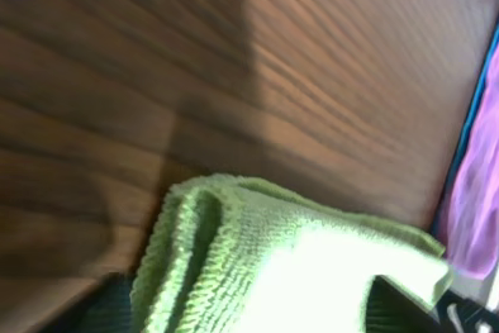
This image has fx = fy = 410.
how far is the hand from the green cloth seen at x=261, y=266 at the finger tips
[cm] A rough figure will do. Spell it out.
three centimetres
